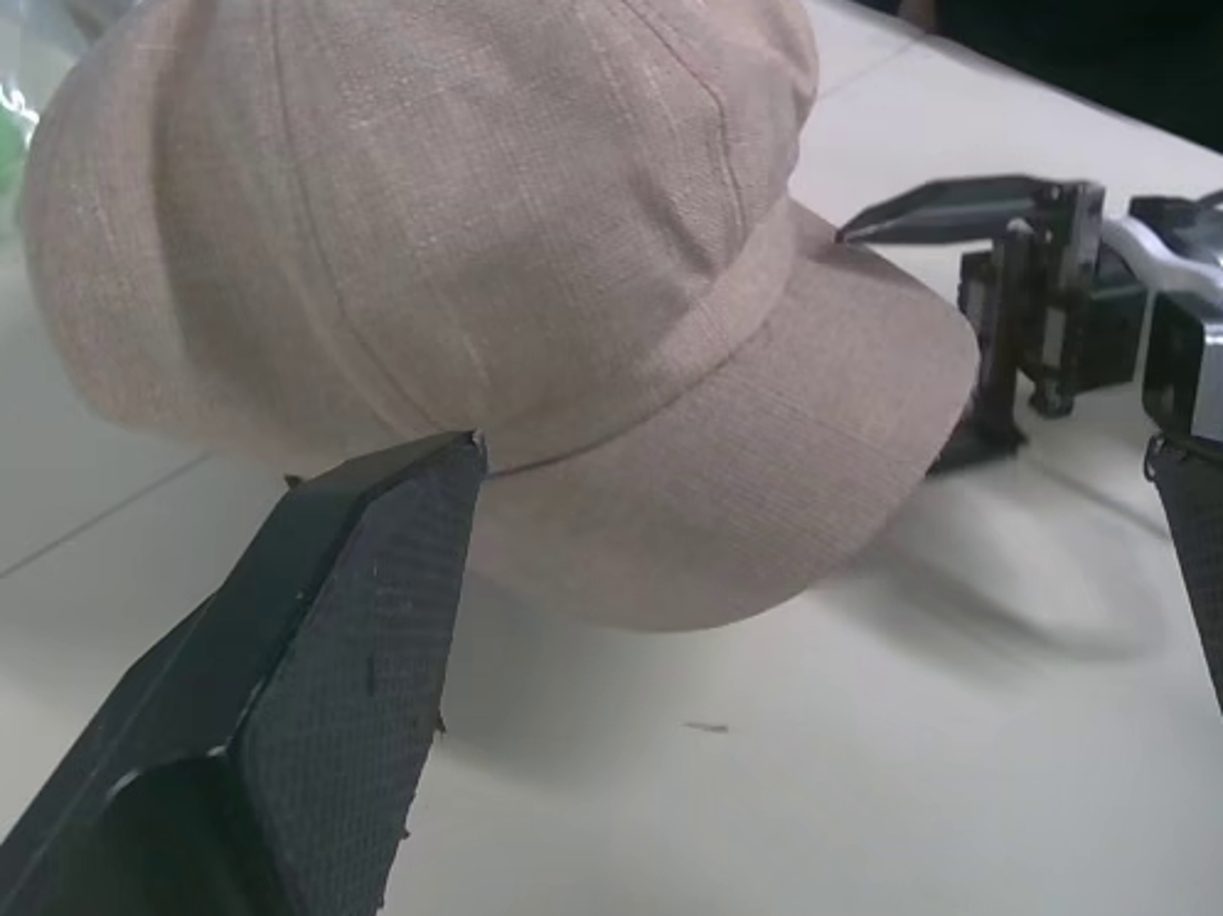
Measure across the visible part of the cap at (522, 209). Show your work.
Real size ≈ 19.2 cm
Endpoints: (109, 35), (966, 396)
Size in pixels = √((966 - 109)² + (396 - 35)²) = 930 px
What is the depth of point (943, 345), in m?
0.24
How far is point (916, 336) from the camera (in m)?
0.24
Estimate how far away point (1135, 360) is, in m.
0.29
